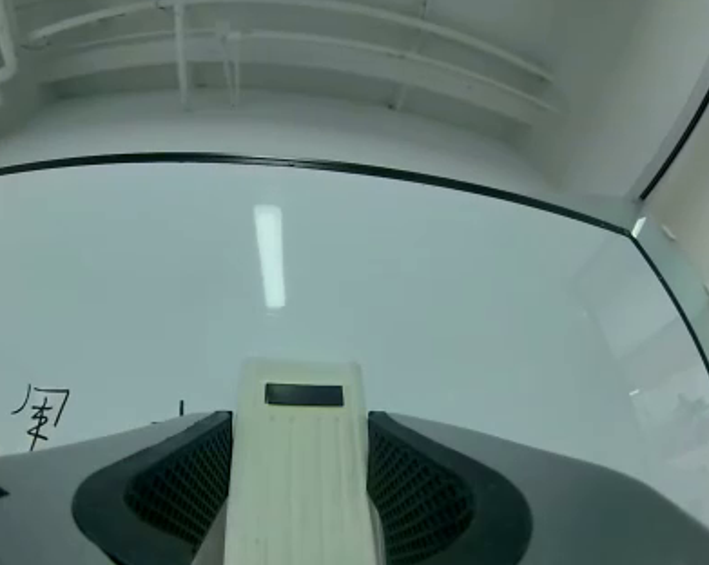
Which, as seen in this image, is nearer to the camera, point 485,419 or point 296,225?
point 485,419

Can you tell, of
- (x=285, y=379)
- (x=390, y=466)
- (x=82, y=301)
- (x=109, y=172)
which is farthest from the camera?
(x=109, y=172)

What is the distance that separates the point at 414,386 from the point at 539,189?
187.9 centimetres

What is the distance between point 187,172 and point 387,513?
0.957 ft

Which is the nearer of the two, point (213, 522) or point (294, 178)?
point (213, 522)

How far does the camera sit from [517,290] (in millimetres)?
209

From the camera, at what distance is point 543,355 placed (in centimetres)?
17.4

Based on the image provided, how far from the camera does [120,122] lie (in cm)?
100.0

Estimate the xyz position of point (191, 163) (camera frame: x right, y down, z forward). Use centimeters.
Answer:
(-16.3, -12.3, 23.4)

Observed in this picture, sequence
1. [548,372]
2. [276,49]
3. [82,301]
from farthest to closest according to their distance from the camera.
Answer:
[276,49] → [548,372] → [82,301]

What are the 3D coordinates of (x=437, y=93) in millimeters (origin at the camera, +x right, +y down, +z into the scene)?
(632, -1331, 1721)

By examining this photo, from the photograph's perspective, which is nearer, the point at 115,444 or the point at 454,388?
the point at 115,444

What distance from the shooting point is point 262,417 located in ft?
0.297

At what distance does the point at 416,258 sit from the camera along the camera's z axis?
20.7 cm

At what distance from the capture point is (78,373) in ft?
0.321

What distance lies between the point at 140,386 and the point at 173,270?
0.258 feet

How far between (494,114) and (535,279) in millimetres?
2253

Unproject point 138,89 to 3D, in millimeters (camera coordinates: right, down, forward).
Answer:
(-1458, -1385, 1308)

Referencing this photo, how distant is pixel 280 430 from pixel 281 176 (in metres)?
0.222

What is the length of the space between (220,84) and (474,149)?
1.760 m

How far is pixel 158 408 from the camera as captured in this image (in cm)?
10.3

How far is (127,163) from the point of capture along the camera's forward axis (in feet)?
0.720

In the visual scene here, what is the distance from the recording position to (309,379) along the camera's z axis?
4.01 inches
